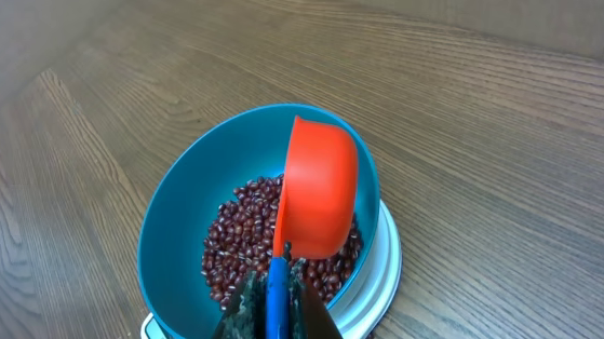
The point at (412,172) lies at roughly 12.2in from the camera.
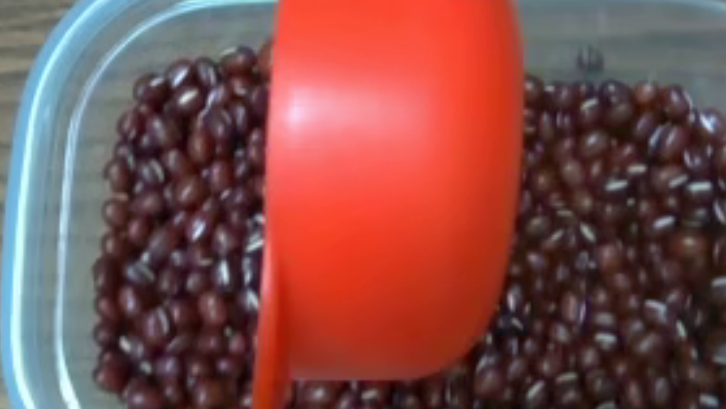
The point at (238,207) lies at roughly 7.1in from the camera.
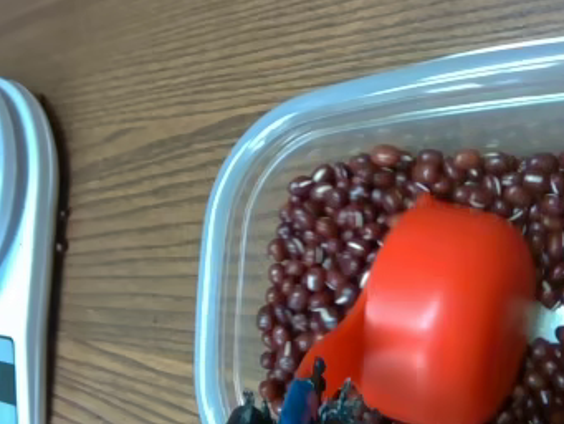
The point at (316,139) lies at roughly 5.9in from the camera.
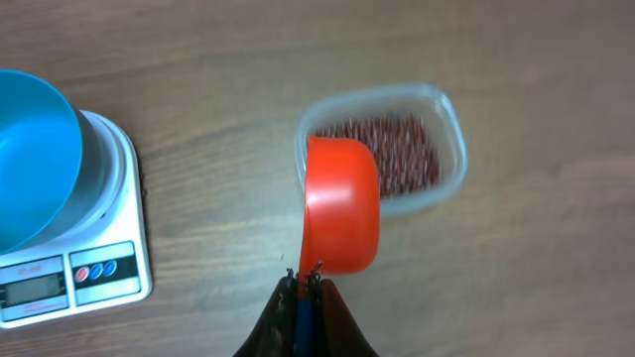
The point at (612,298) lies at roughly 13.6in from the camera.
